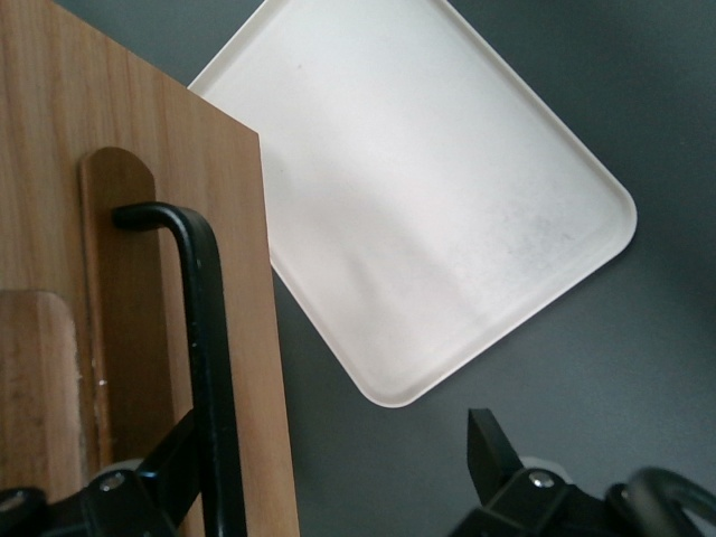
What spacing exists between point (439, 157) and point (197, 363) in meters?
0.301

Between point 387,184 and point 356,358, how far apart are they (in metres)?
0.161

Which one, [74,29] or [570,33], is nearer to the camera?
[74,29]

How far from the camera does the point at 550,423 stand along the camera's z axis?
0.347m

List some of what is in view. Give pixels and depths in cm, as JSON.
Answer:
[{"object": "handle", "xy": [207, 370], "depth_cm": 12.2}]

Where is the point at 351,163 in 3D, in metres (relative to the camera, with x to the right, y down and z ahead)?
(-0.011, -0.097, 0.397)

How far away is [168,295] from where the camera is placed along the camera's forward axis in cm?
16.0

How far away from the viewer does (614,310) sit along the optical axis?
0.332 metres

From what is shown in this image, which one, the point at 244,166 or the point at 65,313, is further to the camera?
the point at 244,166

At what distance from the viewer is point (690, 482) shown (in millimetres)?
317

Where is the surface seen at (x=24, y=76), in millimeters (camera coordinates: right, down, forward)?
(-101, -57, 127)

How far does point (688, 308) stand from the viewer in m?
0.317

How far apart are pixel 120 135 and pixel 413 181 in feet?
0.858

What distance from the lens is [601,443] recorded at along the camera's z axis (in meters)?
0.336

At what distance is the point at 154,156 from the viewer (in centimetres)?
17.0

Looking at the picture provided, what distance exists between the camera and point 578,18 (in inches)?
13.27

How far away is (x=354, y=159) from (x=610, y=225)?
0.723 ft
